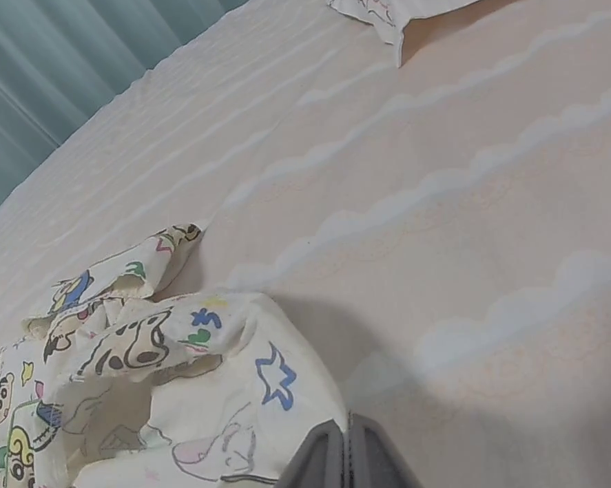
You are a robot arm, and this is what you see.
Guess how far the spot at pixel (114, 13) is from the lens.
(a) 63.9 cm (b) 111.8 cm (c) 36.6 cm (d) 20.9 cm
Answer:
(b)
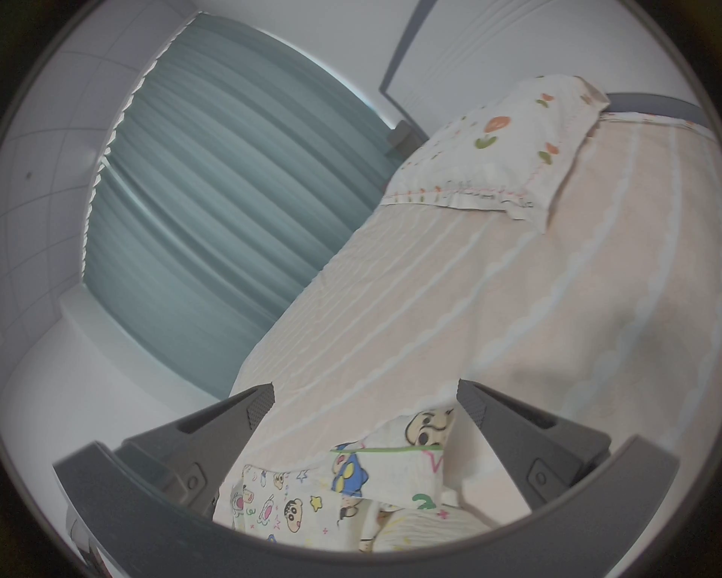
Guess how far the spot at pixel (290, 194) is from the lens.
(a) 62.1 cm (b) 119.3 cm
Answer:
(b)
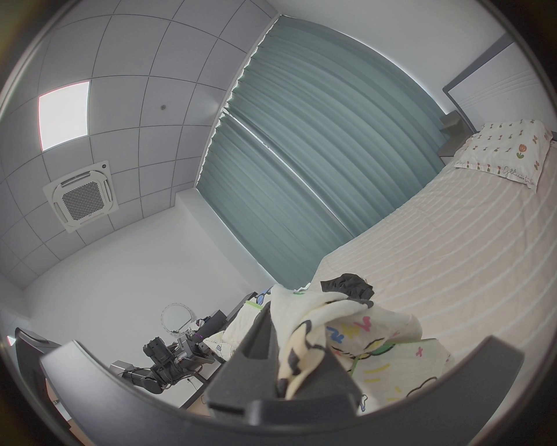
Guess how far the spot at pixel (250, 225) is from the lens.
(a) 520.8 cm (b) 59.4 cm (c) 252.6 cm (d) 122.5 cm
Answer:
(c)
